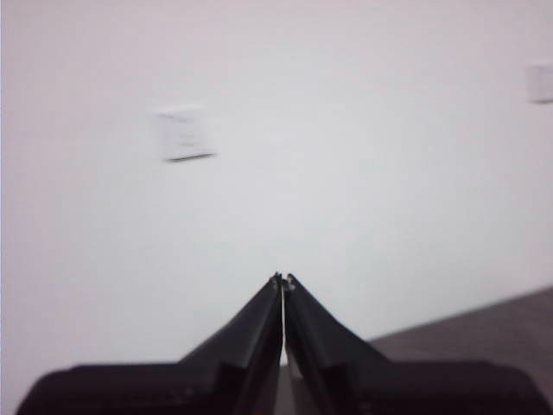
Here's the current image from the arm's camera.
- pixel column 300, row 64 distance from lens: 817 mm.
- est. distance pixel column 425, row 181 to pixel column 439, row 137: 103 mm.
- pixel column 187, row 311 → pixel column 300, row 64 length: 556 mm.
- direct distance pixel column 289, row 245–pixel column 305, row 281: 85 mm.
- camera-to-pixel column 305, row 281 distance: 838 mm.
